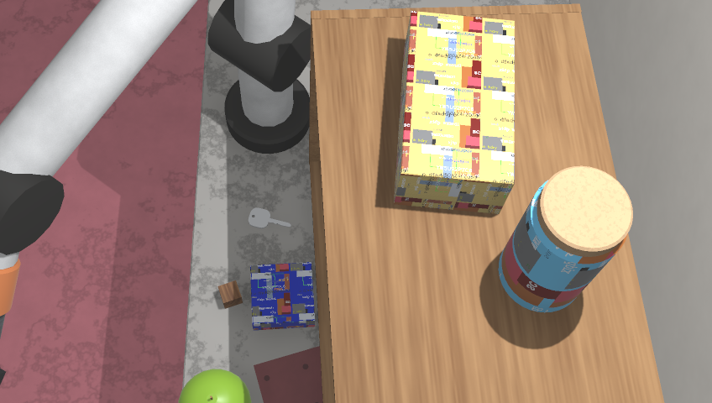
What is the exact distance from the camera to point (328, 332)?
3.520 feet

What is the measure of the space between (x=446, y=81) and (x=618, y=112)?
0.957 meters

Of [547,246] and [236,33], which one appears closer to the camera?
[547,246]

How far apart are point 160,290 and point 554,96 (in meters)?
1.083

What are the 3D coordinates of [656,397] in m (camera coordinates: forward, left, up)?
(0.742, -0.253, -0.165)

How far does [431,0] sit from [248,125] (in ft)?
1.152

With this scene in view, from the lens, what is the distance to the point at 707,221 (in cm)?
127.6

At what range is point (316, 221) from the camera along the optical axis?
113.3 cm

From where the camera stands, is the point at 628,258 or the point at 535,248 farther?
the point at 628,258

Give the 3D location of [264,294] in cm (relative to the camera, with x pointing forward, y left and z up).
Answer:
(107.1, 11.2, -11.3)

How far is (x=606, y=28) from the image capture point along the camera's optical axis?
1715mm

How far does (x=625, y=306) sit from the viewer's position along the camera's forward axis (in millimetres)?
774

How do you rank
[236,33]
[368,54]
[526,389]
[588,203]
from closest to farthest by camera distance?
1. [588,203]
2. [526,389]
3. [368,54]
4. [236,33]

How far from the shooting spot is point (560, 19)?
0.898m

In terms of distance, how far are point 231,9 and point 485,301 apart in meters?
0.461

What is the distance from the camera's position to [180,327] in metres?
1.704

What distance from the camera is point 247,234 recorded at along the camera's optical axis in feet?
3.712
